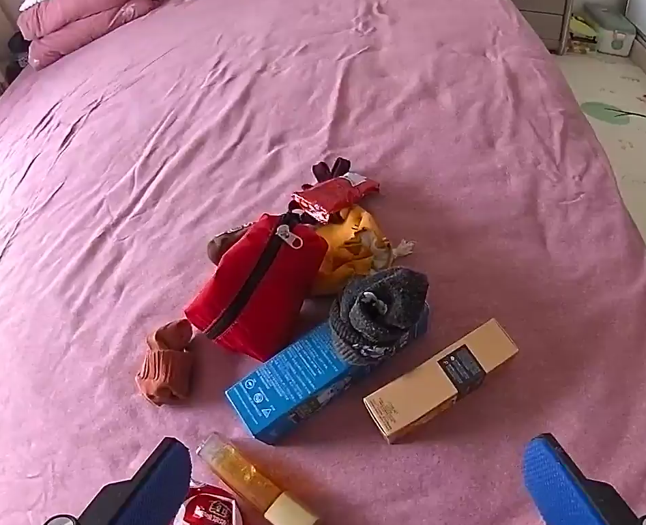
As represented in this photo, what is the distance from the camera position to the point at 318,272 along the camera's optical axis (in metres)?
0.361

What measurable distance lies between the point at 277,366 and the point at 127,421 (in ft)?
0.634

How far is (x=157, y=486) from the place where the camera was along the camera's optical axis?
0.091m

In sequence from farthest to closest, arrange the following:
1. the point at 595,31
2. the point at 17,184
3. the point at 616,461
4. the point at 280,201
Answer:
the point at 595,31 → the point at 17,184 → the point at 280,201 → the point at 616,461

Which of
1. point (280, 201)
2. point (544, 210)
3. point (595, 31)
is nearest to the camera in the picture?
point (544, 210)

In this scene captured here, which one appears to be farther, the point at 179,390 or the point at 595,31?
the point at 595,31

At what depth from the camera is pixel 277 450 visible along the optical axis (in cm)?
32.8

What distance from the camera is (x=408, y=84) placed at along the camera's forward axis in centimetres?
58.5

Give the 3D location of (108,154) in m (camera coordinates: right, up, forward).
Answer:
(-0.392, 0.208, 0.682)

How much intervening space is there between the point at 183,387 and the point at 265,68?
22.96 inches

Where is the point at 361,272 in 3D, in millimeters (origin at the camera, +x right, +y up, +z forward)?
(31, -8, 336)

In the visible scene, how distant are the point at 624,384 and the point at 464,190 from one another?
26.8 centimetres

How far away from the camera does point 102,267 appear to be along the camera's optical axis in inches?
20.27

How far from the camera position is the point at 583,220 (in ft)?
1.323

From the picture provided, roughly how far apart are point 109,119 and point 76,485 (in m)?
0.713

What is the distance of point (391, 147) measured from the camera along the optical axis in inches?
20.15

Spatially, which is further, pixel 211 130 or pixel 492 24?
pixel 492 24

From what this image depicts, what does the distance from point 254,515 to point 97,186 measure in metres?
0.577

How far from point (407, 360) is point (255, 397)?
5.28 inches

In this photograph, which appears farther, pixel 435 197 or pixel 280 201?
pixel 280 201

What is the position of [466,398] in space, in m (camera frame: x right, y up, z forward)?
(0.118, -0.111, 0.319)

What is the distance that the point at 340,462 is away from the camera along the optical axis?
31.1 centimetres

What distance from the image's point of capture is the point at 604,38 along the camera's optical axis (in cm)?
141.8
